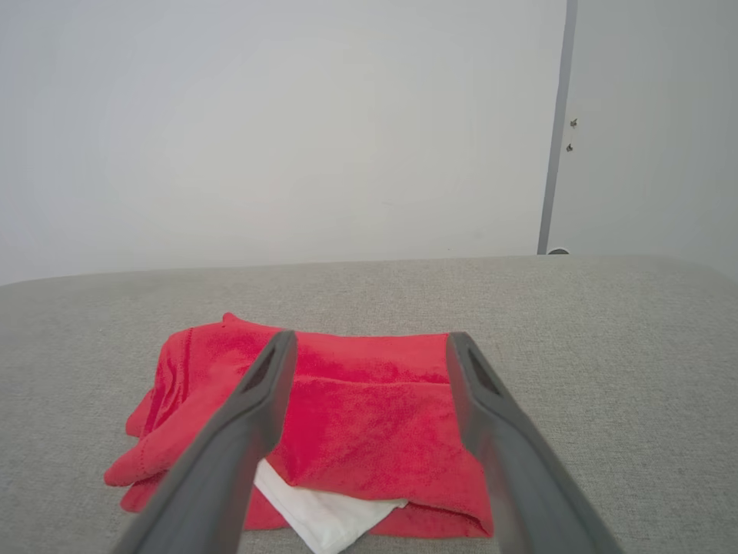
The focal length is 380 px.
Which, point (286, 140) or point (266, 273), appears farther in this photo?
point (286, 140)

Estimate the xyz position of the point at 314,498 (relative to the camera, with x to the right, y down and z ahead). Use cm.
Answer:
(-3.0, 12.0, 20.5)

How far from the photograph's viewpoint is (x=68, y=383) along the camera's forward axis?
12.58 inches

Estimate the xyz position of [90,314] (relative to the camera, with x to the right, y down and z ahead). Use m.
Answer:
(-0.321, 0.043, 0.427)

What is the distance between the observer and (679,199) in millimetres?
614

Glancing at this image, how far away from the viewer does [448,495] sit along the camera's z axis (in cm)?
18.5

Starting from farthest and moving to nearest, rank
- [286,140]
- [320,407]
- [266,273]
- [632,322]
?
[286,140] → [266,273] → [632,322] → [320,407]

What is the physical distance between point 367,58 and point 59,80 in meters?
0.522

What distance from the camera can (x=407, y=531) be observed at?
19.4cm

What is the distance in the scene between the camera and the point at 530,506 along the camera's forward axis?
0.202 feet

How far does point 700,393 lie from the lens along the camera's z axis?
253mm

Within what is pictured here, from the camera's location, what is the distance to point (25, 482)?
0.243m

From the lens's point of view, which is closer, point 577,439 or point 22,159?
point 577,439

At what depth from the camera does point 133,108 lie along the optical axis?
62.3 cm

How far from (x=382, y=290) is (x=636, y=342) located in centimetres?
22.8

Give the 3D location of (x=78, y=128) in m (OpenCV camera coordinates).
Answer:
(-0.515, -0.262, 0.649)

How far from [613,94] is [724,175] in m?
0.235

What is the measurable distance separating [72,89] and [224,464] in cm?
80.5

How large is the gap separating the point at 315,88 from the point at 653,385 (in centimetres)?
56.1

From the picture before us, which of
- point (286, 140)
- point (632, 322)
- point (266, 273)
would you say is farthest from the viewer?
point (286, 140)

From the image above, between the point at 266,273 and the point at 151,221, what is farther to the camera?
the point at 151,221

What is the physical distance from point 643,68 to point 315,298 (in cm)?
56.6

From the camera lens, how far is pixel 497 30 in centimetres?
51.5
